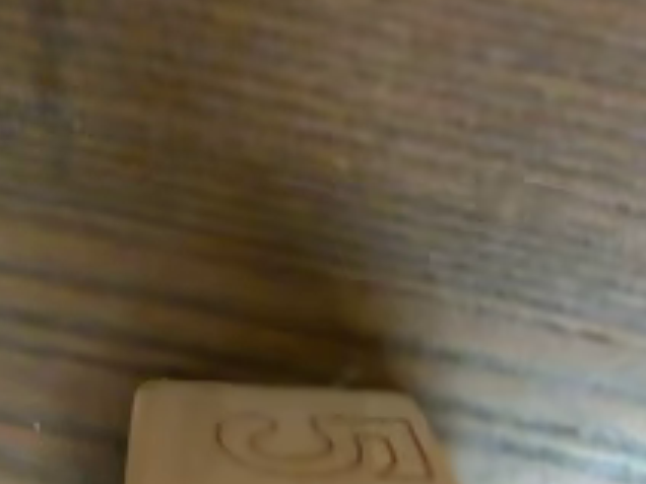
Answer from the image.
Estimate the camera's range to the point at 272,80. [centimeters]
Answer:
9.7 centimeters
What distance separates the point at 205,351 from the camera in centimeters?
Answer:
10.4 centimeters
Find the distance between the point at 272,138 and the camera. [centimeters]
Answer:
9.9 centimeters
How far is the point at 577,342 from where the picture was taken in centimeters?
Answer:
11.0 centimeters
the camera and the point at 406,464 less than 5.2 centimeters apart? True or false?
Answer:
false
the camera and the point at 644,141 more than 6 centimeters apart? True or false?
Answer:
true
